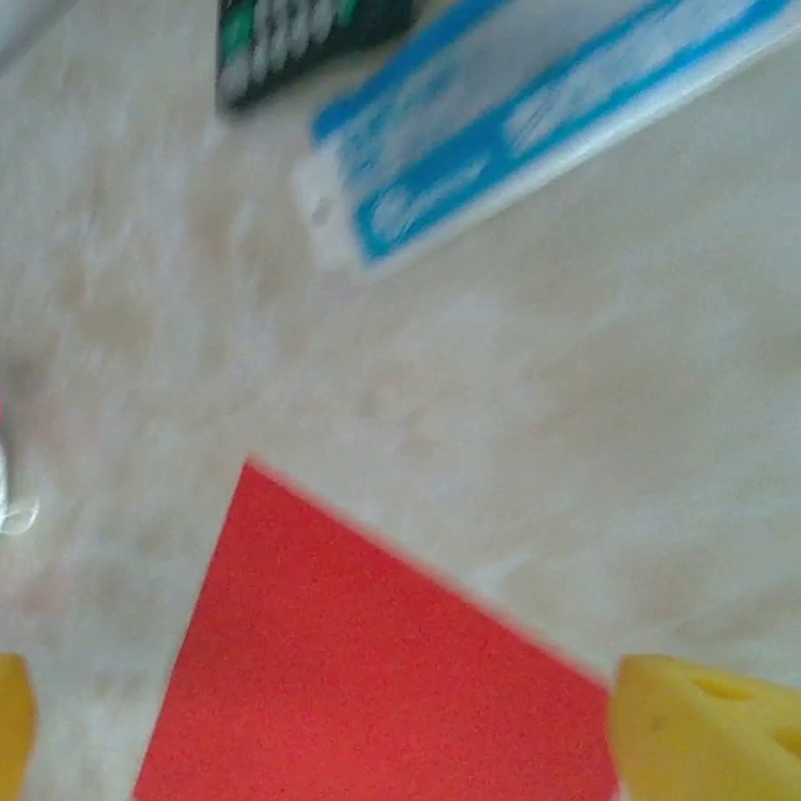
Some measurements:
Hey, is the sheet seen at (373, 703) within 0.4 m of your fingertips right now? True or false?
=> True.
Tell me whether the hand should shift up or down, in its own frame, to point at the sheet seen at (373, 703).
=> Down.
